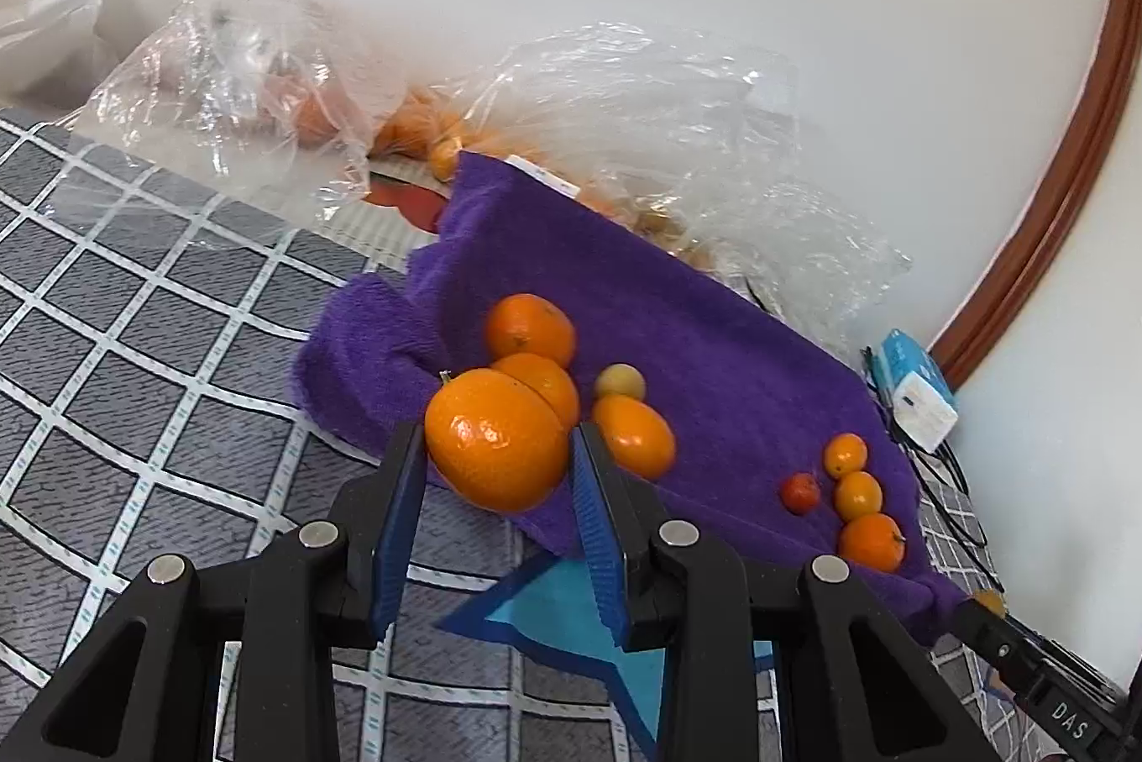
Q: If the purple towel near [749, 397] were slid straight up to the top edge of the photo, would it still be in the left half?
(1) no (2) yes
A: 1
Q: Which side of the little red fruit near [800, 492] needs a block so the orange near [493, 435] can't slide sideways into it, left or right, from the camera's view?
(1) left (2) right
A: 1
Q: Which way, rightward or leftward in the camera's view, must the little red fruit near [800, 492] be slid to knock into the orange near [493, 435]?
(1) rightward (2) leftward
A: 2
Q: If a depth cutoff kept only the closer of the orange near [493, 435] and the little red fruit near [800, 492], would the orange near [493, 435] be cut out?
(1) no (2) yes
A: 1
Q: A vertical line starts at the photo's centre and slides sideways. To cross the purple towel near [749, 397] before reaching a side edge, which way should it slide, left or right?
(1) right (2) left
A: 1
